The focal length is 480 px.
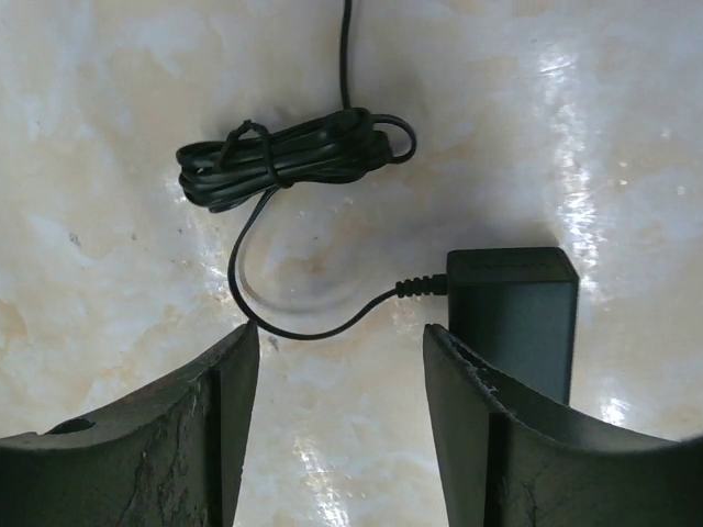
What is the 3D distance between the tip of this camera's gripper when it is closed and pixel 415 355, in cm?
3.6

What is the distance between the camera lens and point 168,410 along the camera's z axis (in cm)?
8.0

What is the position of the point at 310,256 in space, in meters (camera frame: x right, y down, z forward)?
(-0.014, -0.002, 0.162)

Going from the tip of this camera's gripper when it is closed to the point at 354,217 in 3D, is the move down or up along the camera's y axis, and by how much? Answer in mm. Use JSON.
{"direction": "up", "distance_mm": 36}

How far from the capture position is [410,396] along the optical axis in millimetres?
179

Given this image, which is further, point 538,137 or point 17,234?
point 17,234

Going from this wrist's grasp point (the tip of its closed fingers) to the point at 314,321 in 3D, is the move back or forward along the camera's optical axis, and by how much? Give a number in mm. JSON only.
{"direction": "forward", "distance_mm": 24}

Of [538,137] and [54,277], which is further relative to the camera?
[54,277]

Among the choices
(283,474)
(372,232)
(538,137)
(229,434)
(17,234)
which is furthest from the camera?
(283,474)

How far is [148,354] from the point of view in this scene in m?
0.19

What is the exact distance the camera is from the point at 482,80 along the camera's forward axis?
0.429 feet

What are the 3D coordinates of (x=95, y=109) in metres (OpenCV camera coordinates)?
(-0.084, -0.051, 0.155)

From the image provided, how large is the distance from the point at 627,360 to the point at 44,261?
216mm

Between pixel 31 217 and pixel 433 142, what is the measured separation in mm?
150

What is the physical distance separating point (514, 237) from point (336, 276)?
59 mm

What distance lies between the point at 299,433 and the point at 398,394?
4.8 cm

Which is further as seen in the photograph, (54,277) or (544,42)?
(54,277)

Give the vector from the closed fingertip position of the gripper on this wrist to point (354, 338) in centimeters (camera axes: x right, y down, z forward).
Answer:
(0.4, 0.6, 2.4)

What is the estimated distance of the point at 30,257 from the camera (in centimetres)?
18.5

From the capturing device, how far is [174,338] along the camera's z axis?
0.19 meters

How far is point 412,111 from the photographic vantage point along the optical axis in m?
0.14

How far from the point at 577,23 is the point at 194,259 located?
0.14 metres

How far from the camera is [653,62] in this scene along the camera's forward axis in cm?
12.2

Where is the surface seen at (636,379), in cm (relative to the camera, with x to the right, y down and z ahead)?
(9.6, 3.9, 15.8)

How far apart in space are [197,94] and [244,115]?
1.6 cm

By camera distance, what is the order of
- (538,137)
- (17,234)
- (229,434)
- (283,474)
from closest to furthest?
1. (229,434)
2. (538,137)
3. (17,234)
4. (283,474)

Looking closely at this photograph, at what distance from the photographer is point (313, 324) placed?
0.17m
